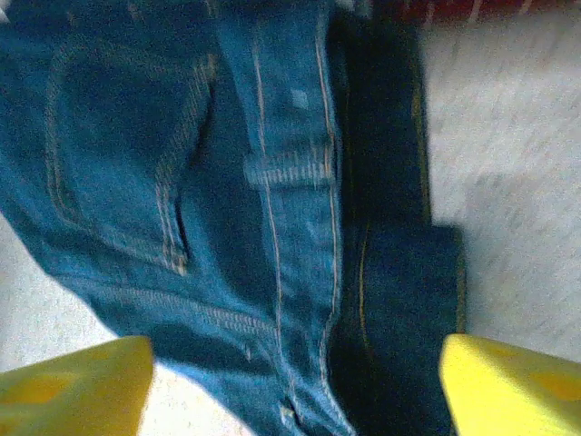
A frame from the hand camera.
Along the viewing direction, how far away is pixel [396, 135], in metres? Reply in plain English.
Measured from the camera, pixel [396, 135] is 0.176 m away.
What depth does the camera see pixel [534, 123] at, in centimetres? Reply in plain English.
Pixel [534, 123] appears at a camera distance of 15.1 cm.
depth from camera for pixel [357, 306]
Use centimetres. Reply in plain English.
Pixel [357, 306] has a depth from the camera of 14.7 cm.
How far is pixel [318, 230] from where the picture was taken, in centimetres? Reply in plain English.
Seen from the camera, pixel [318, 230] lies at a depth of 14.3 cm.
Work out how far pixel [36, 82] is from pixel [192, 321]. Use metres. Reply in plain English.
The 3D distance between pixel [36, 82] and pixel [192, 321] comes to 0.205 m.
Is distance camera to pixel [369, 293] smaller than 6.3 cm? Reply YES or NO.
NO
